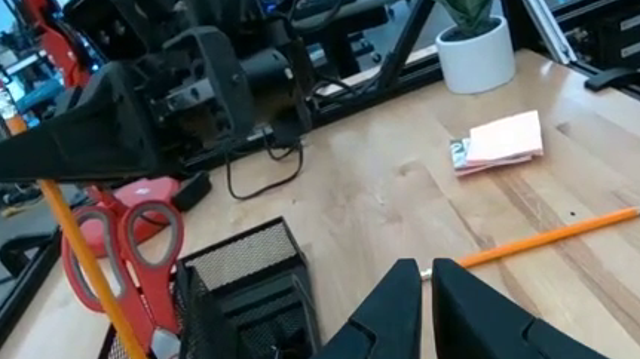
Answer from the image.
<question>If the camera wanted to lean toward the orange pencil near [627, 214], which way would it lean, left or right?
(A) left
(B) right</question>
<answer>(B) right</answer>
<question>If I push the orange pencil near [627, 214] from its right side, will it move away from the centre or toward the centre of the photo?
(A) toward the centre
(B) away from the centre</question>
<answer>(A) toward the centre</answer>
